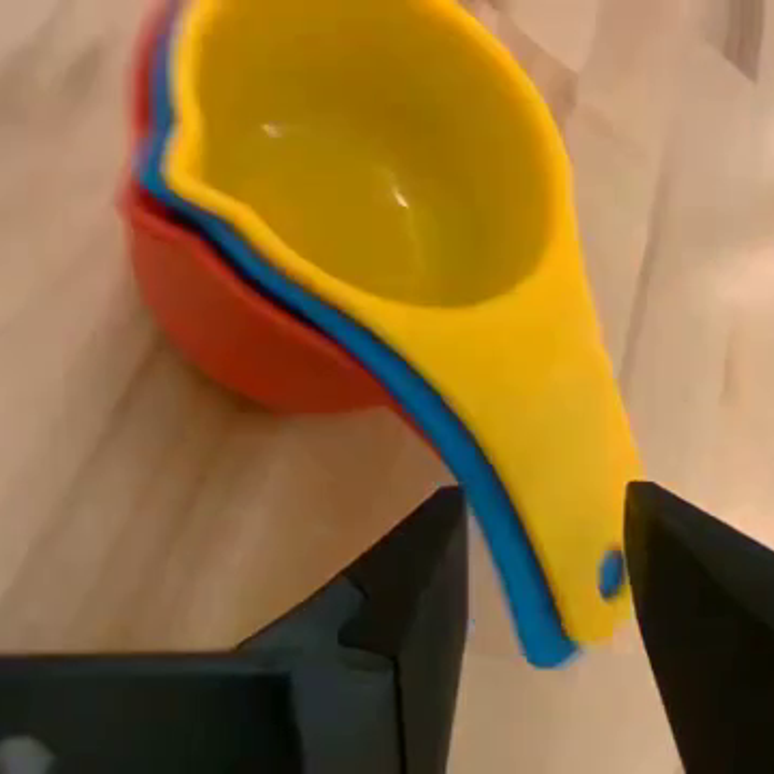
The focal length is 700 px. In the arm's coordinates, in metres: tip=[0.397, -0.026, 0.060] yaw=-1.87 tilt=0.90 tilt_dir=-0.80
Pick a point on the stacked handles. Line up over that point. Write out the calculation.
Stacked handles: pixel (572, 517)
Where the gripper would land: (511, 528)
Gap right in the image ≈ 0.013 m
Gap up in the image ≈ 0.004 m
Image right, in the arm's axes = (cos(yaw), sin(yaw)) = (cos(-1.87), sin(-1.87)) = (-0.295, -0.956)
Image up, in the arm's axes = (-sin(yaw), cos(yaw)) = (0.956, -0.295)
Move = gap right * image right + gap up * image up = 0.013 * (-0.295, -0.956) + 0.004 * (0.956, -0.295) = (0.000, -0.014) m
New position = tip + move = (0.397, -0.026) + (0.000, -0.014) = (0.397, -0.040) m
Length of the move = sqrt(0.000^2 + (-0.014)^2) = 0.014 m
Lined up already (within 0.02 m)? 0.014 < 0.02, so yes
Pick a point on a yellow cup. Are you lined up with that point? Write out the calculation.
Yellow cup: pixel (368, 160)
Where the gripper would land: (511, 528)
Gap right in the image ≈ -0.023 m
Gap up in the image ≈ 0.087 m
Image right, in the arm's axes = (cos(yaw), sin(yaw)) = (cos(-1.87), sin(-1.87)) = (-0.295, -0.956)
Image up, in the arm's axes = (-sin(yaw), cos(yaw)) = (0.956, -0.295)
Move = gap right * image right + gap up * image up = -0.023 * (-0.295, -0.956) + 0.087 * (0.956, -0.295) = (0.090, -0.004) m
New position = tip + move = (0.397, -0.026) + (0.090, -0.004) = (0.487, -0.030) m
Length of the move = sqrt(0.090^2 + (-0.004)^2) = 0.090 m
Lined up (within 0.02 m)? 0.090 >= 0.02, so no
